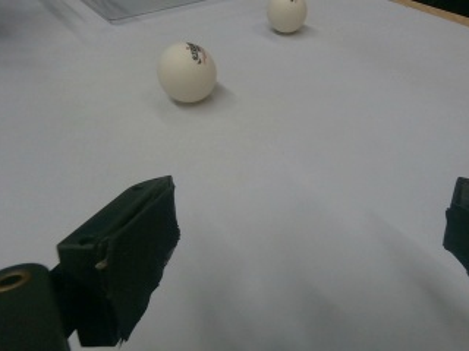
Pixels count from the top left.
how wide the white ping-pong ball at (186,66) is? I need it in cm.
3.8

